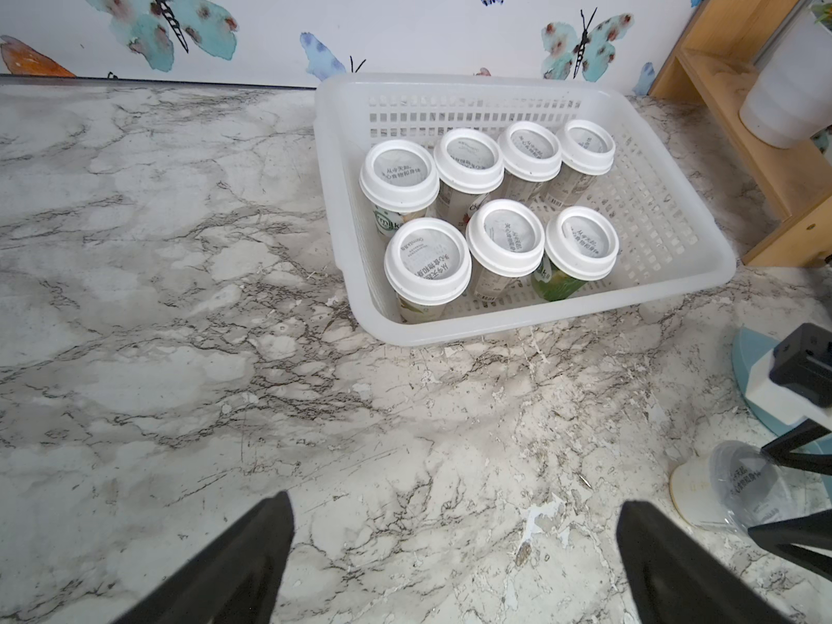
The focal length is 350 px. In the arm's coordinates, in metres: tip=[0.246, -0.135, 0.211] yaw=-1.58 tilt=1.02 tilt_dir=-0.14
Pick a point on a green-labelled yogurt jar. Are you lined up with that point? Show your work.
Green-labelled yogurt jar: at (581, 237)
Spot straight below the gripper: (399, 531)
Error right in the picture: about 0.144 m
Error up in the picture: about 0.217 m
Picture right, in the arm's axes = (cos(yaw), sin(yaw)) = (cos(-1.58), sin(-1.58)) = (-0.009, -1.000)
Picture up, in the arm's axes = (-sin(yaw), cos(yaw)) = (1.000, -0.009)
Move = error right * picture right + error up * picture up = 0.144 * (-0.009, -1.000) + 0.217 * (1.000, -0.009) = (0.216, -0.146) m
New position = tip + move = (0.246, -0.135) + (0.216, -0.146) = (0.462, -0.281) m
Length of the move = sqrt(0.216^2 + (-0.146)^2) = 0.261 m
Lined up (within 0.02 m)? 0.261 >= 0.02, so no
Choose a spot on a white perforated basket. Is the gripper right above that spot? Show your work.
White perforated basket: at (675, 256)
Spot straight below the gripper: (399, 531)
Error right in the picture: about 0.245 m
Error up in the picture: about 0.215 m
Picture right, in the arm's axes = (cos(yaw), sin(yaw)) = (cos(-1.58), sin(-1.58)) = (-0.009, -1.000)
Picture up, in the arm's axes = (-sin(yaw), cos(yaw)) = (1.000, -0.009)
Move = error right * picture right + error up * picture up = 0.245 * (-0.009, -1.000) + 0.215 * (1.000, -0.009) = (0.213, -0.247) m
New position = tip + move = (0.246, -0.135) + (0.213, -0.247) = (0.459, -0.382) m
Length of the move = sqrt(0.213^2 + (-0.247)^2) = 0.326 m
Lined up (within 0.02 m)? 0.326 >= 0.02, so no
